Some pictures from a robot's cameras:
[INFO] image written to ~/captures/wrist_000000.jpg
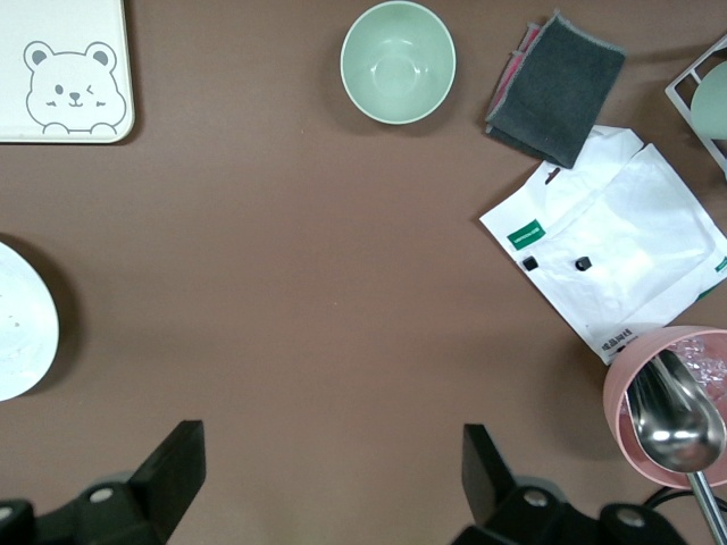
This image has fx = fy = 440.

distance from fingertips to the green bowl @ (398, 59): 44.6 cm
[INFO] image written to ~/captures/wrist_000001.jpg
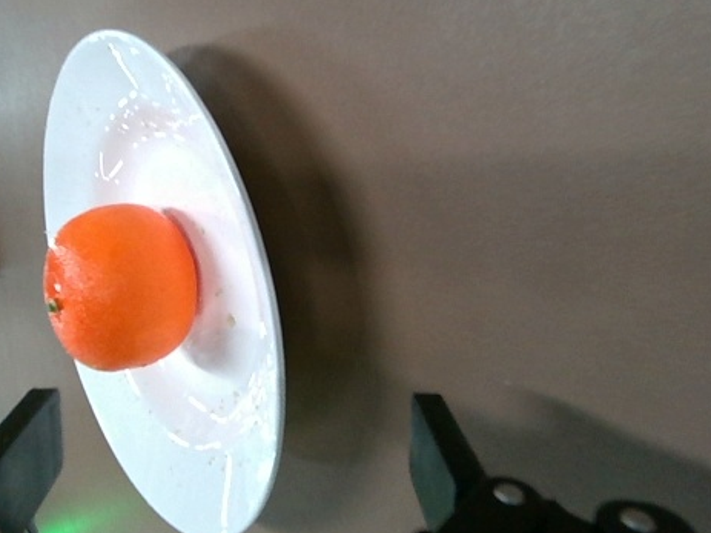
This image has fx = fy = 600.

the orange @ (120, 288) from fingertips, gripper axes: left by 5.2 cm, then up by 1.2 cm, then forward by 7.6 cm
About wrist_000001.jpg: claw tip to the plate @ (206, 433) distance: 10.4 cm
